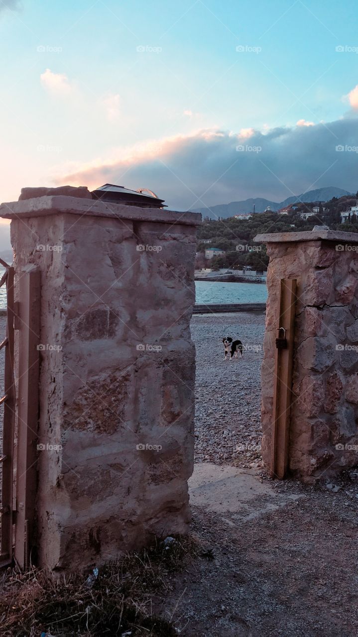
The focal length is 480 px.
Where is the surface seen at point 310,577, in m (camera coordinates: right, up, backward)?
(0.76, -1.50, -2.80)

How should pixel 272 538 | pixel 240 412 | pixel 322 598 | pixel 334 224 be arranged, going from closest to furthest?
1. pixel 322 598
2. pixel 272 538
3. pixel 240 412
4. pixel 334 224

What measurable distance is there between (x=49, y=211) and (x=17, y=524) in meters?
1.71

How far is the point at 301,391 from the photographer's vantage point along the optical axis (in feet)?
13.5

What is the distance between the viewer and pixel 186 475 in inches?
116

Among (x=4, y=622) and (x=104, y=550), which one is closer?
(x=4, y=622)

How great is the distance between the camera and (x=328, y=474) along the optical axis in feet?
13.6

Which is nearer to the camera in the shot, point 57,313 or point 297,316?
point 57,313

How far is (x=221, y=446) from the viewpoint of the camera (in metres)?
5.23

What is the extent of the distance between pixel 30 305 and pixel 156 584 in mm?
1606

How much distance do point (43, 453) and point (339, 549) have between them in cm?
199

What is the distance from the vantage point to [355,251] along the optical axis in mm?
4188

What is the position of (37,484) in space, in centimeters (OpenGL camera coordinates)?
(-77, -90, -263)

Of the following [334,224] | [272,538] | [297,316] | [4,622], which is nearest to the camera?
[4,622]

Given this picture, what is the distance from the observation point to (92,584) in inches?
95.7

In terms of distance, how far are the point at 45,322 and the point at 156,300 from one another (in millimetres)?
636

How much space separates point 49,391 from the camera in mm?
2533

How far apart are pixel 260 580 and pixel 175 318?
156 cm

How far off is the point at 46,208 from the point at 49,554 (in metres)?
1.78

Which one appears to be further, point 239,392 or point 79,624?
point 239,392

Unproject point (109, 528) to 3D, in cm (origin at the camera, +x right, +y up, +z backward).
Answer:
(-38, -115, -263)

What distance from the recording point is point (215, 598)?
2.52 m

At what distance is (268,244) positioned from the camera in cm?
448
